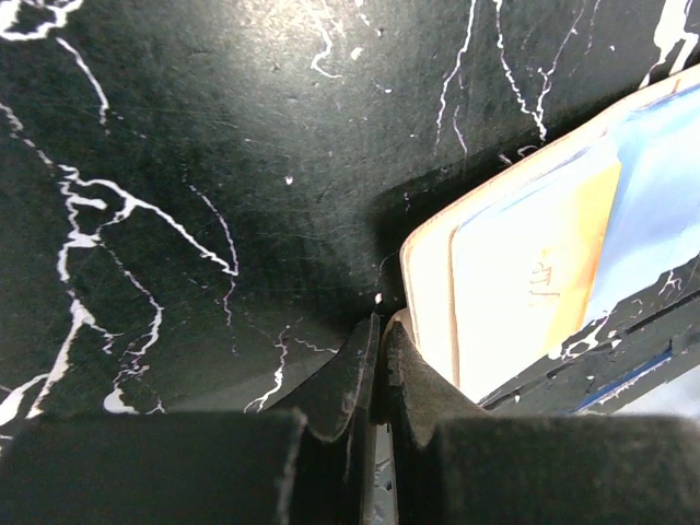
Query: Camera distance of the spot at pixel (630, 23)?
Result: Approx. 0.115 m
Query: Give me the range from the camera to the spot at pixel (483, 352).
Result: Approx. 0.159 m
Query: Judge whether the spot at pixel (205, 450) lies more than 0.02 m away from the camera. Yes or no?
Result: Yes
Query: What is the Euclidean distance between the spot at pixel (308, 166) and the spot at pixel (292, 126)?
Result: Approx. 0.010 m
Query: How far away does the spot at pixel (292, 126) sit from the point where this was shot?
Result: Approx. 0.096 m
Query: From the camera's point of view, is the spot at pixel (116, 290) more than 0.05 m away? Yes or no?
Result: Yes
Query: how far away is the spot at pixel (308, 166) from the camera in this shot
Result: Approx. 0.104 m
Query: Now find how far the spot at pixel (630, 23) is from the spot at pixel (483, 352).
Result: Approx. 0.105 m
